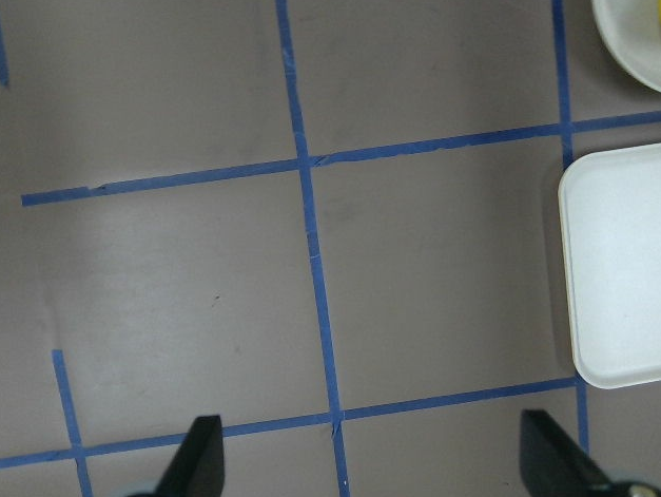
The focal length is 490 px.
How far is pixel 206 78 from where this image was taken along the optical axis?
0.422 m

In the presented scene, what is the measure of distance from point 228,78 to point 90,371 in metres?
0.295

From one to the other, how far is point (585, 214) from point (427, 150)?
15.7 centimetres

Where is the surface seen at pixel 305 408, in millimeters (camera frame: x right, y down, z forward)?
(-24, 152, 466)

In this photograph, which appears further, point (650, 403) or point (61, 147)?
point (650, 403)

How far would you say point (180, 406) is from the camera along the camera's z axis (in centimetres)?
46.2

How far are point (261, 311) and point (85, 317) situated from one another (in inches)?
6.29

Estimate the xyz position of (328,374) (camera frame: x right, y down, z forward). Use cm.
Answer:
(-0.2, 11.8, 46.2)

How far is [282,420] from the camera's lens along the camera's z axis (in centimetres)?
46.7

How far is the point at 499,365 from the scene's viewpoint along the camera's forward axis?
0.466 m

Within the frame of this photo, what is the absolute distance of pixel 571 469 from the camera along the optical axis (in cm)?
11.4

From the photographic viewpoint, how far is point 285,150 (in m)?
0.433

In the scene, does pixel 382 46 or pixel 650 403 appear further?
pixel 650 403

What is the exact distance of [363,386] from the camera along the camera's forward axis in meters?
0.464

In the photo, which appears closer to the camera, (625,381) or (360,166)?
(360,166)

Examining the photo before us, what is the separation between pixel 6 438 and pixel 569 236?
0.558m

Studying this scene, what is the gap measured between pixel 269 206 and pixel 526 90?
0.820 ft

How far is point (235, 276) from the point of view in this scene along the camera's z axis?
447mm

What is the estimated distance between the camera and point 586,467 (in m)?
0.113

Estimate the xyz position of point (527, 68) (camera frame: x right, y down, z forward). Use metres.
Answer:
(0.173, -0.159, 0.430)

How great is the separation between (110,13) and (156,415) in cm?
36.0
